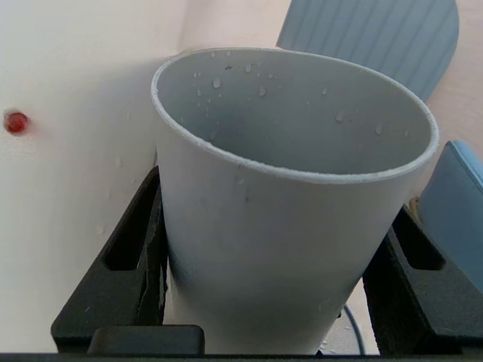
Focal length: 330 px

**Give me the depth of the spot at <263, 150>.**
The depth is 134 mm.

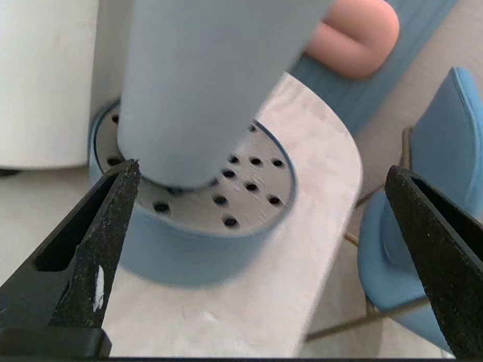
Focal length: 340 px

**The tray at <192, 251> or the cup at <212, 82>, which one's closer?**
the cup

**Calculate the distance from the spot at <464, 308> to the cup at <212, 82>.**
roughly 109 mm

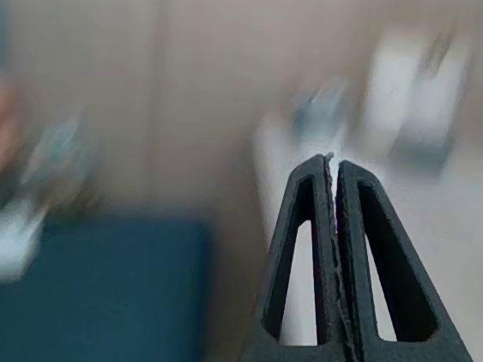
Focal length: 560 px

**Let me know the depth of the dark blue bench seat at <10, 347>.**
Around 945 mm.

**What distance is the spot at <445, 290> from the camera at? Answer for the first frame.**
Looks like 78 mm.

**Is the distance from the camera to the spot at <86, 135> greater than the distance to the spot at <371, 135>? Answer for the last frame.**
Yes

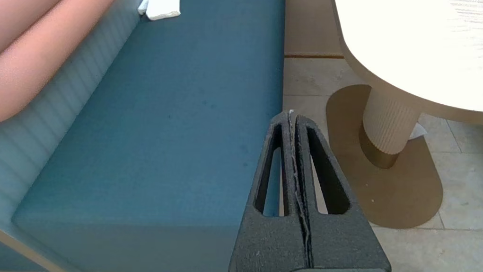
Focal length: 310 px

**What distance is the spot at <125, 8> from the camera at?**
The camera is 1021 mm from the spot at <125, 8>.

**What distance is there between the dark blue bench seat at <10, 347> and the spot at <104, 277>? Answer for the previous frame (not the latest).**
About 272 mm.

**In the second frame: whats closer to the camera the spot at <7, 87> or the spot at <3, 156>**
Going with the spot at <7, 87>.

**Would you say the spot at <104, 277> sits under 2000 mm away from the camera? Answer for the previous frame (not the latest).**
Yes

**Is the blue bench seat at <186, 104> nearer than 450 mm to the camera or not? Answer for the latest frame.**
No

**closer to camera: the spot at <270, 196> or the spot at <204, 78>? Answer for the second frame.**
The spot at <204, 78>.

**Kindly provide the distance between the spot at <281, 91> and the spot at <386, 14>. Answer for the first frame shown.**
Approximately 976 mm.

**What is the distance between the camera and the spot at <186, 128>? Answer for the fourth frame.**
About 722 mm.

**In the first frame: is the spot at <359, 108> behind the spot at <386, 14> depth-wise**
No

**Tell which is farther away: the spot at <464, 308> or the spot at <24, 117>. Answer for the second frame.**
Probably the spot at <24, 117>.

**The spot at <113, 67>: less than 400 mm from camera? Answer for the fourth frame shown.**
No

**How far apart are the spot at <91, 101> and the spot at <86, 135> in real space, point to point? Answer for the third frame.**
Estimated: 94 mm.

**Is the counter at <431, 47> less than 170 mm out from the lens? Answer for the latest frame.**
No

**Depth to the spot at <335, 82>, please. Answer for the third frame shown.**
Close to 1511 mm.

